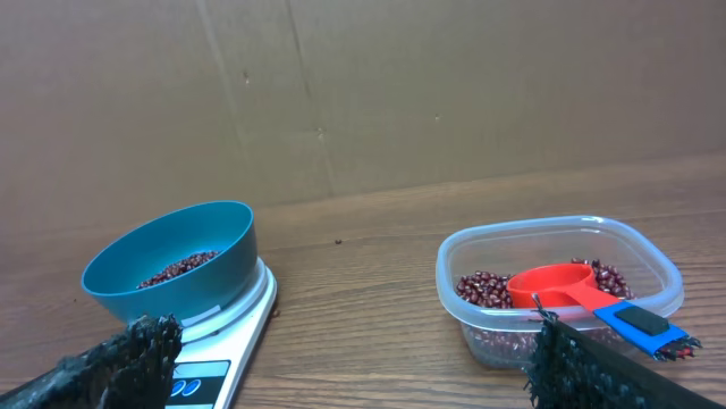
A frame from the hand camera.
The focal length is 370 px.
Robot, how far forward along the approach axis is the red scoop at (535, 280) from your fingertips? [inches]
6.8

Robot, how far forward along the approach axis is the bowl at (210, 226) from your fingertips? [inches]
12.8

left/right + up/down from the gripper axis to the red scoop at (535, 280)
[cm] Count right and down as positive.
[14.1, 10.8]

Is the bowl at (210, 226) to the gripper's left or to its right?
left

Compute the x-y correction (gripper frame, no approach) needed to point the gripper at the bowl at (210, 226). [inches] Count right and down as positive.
[-7.3, 5.6]

